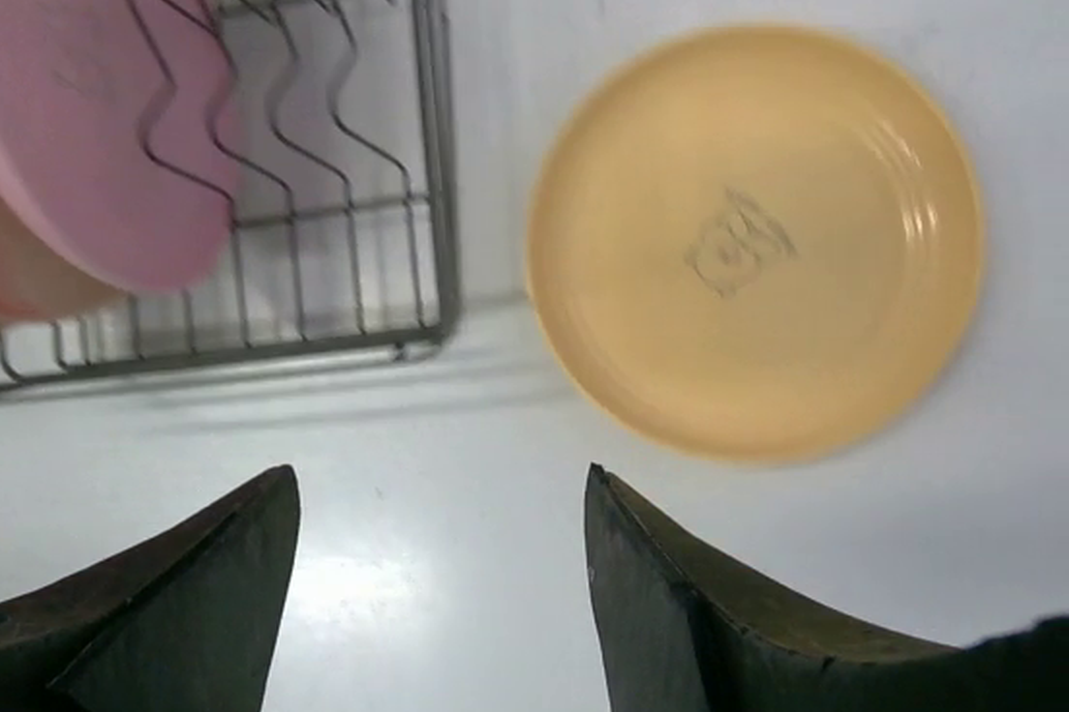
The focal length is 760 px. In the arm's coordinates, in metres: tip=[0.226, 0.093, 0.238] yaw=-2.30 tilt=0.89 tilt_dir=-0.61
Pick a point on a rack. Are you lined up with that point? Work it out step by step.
Rack: pixel (339, 264)
Spot straight below the gripper: (530, 432)
Offset right in the picture ≈ -0.096 m
Offset up in the picture ≈ 0.085 m
Picture right, in the arm's axes = (cos(yaw), sin(yaw)) = (cos(-2.30), sin(-2.30)) = (-0.666, -0.746)
Picture up, in the arm's axes = (-sin(yaw), cos(yaw)) = (0.746, -0.666)
Move = offset right × picture right + offset up × picture up = -0.096 × (-0.666, -0.746) + 0.085 × (0.746, -0.666) = (0.127, 0.015) m
Target = tip + move = (0.226, 0.093) + (0.127, 0.015) = (0.353, 0.108) m
Length of the move = √(0.127² + 0.015²) = 0.128 m
Lined up (within 0.02 m)? 0.128 ≥ 0.02, so no
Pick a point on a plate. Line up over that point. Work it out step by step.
Plate: pixel (756, 225)
Spot straight below the gripper: (530, 432)
Offset right in the picture ≈ 0.108 m
Offset up in the picture ≈ 0.099 m
Picture right, in the arm's axes = (cos(yaw), sin(yaw)) = (cos(-2.30), sin(-2.30)) = (-0.666, -0.746)
Picture up, in the arm's axes = (-sin(yaw), cos(yaw)) = (0.746, -0.666)
Move = offset right × picture right + offset up × picture up = 0.108 × (-0.666, -0.746) + 0.099 × (0.746, -0.666) = (0.002, -0.147) m
Target = tip + move = (0.226, 0.093) + (0.002, -0.147) = (0.228, -0.054) m
Length of the move = √(0.002² + (-0.147)²) = 0.147 m
Lined up already (within 0.02 m)? 0.147 ≥ 0.02, so no
